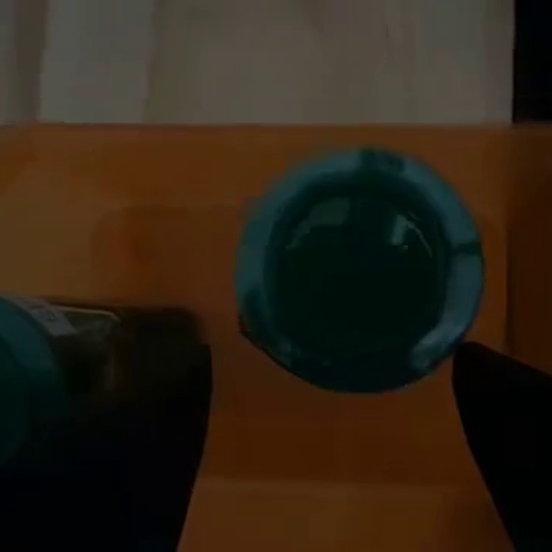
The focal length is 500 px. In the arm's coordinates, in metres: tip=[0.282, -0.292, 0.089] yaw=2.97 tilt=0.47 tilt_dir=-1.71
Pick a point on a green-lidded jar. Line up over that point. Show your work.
Green-lidded jar: pixel (358, 276)
Where the gripper would land: (334, 367)
Error right in the image: about 0.003 m
Error up in the image: about 0.018 m
Image right, in the arm's axes = (cos(yaw), sin(yaw)) = (cos(2.97), sin(2.97)) = (-0.985, 0.171)
Image up, in the arm's axes = (-sin(yaw), cos(yaw)) = (-0.171, -0.985)
Move = error right * image right + error up * image up = 0.003 * (-0.985, 0.171) + 0.018 * (-0.171, -0.985) = (-0.006, -0.017) m
Goal = tip + move = (0.282, -0.292) + (-0.006, -0.017) = (0.276, -0.309) m
Distance to move = sqrt((-0.006)^2 + (-0.017)^2) = 0.018 m
Lined up to begin with (within 0.02 m)? 0.018 < 0.02, so yes
